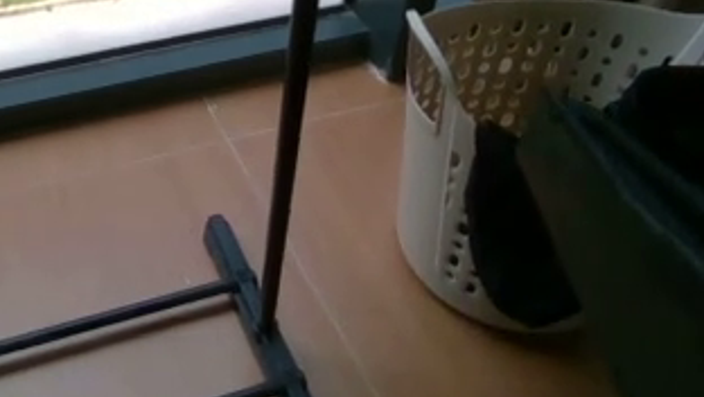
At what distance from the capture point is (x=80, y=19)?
1351 mm

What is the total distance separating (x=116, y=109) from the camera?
1.308m

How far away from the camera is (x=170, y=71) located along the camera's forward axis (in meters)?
1.351

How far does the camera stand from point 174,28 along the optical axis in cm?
144.4

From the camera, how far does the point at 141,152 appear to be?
124.2 centimetres

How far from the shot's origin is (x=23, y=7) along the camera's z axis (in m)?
1.270

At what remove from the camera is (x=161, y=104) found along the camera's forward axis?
1331 mm
